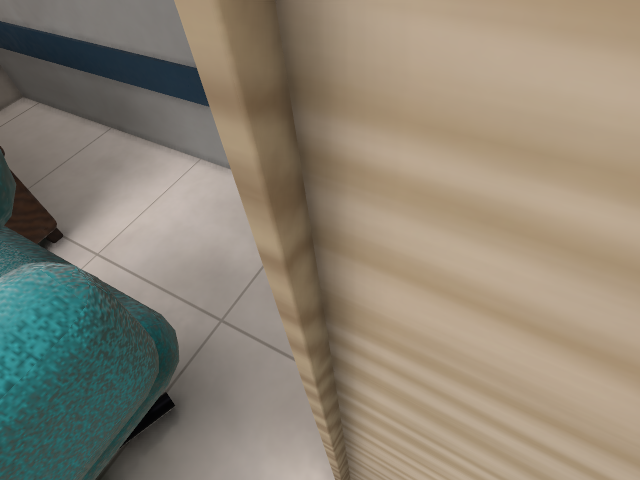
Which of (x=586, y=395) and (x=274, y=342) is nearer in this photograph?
(x=586, y=395)

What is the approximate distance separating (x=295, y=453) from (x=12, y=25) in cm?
213.1

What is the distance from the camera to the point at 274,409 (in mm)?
1098

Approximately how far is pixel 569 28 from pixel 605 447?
21.9 centimetres

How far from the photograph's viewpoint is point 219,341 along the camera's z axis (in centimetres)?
124.0

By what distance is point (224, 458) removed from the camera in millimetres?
1032

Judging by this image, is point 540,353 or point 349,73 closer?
point 349,73

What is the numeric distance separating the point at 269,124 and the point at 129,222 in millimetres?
1636

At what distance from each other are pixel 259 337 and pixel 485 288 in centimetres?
113.4

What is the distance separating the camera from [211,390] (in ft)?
3.759

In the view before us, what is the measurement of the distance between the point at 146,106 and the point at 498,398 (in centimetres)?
185.0

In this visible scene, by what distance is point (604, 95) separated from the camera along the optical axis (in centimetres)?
9.6

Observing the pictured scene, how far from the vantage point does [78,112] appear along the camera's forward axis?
210.3 centimetres

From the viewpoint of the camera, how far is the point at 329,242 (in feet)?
0.670

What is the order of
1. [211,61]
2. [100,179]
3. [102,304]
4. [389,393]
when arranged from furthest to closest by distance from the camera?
[100,179] → [102,304] → [389,393] → [211,61]

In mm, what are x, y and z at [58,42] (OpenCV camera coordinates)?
(-1101, -832, 1695)

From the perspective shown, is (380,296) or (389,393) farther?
(389,393)

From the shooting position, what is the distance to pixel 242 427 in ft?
3.529

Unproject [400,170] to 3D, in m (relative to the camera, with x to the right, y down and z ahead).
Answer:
(0.029, -0.025, 0.145)

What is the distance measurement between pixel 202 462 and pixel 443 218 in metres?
1.107

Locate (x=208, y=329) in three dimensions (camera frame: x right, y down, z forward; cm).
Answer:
(-35.2, 28.2, 126.9)

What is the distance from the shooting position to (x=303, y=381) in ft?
1.077

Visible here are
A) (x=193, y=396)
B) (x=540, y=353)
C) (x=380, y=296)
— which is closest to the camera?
(x=540, y=353)
